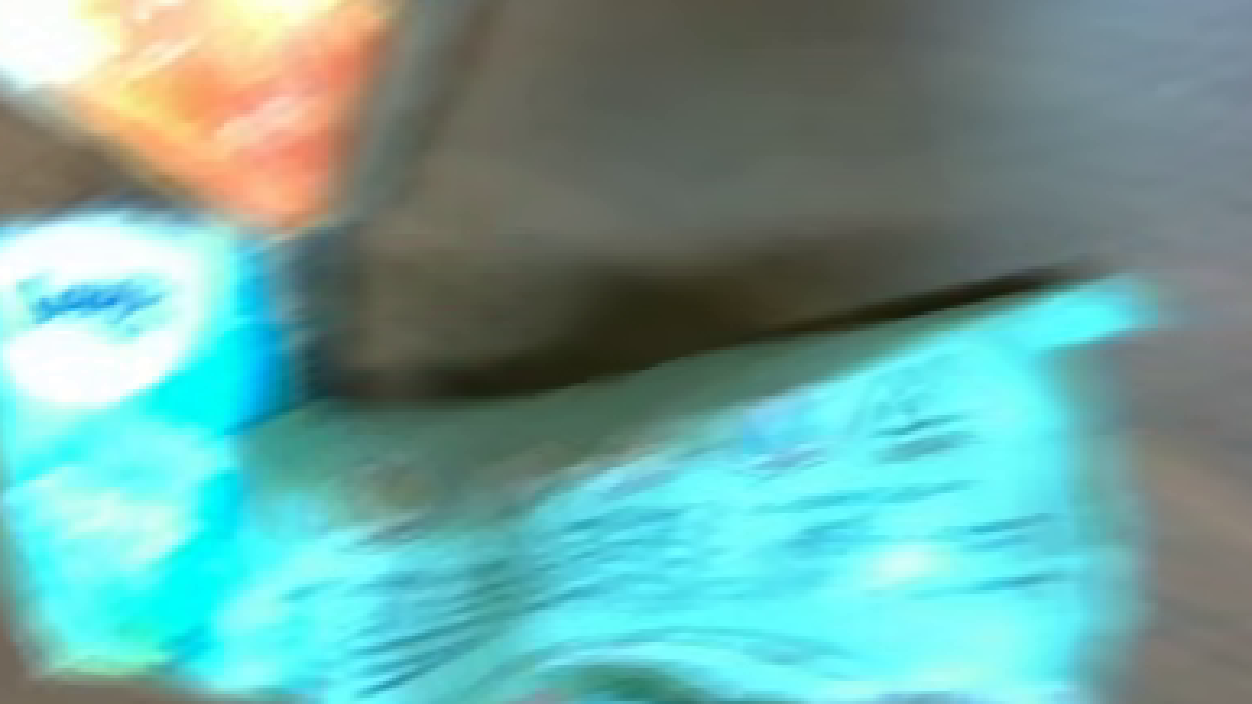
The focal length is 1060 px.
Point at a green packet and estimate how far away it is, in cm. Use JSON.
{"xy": [724, 553], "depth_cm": 13.1}
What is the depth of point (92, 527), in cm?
16.1
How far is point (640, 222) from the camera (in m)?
0.152
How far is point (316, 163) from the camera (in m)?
0.135
